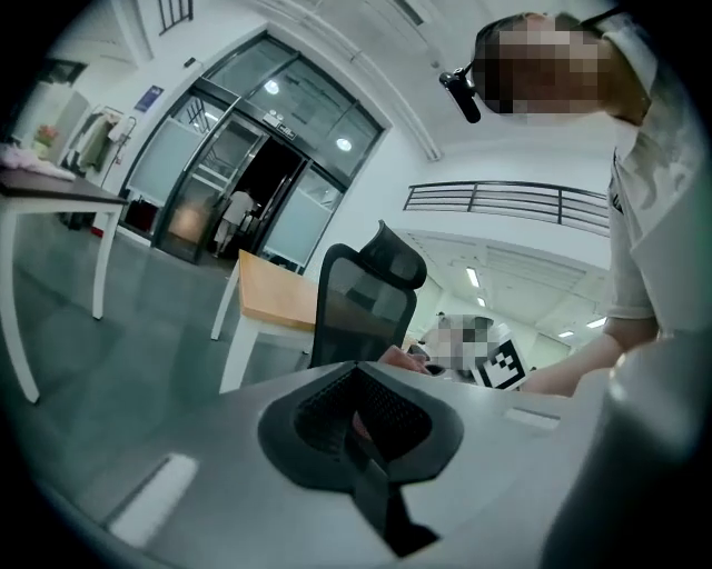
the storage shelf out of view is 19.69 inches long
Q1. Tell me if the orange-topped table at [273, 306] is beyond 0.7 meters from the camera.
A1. No.

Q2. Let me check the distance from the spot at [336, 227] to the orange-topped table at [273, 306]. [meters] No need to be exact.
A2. Approximately 2.8 meters.

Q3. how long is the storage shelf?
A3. 19.69 inches

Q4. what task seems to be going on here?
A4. it's hard to tell, but someone seems to be standing by the camera in an indoor workspace with no clear task underway.

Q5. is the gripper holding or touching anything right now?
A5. it doesn't look like it's clearly holding anything.

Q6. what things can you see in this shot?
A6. tables, a mesh office chair, glass doors, a clothes rack, a railing and some people

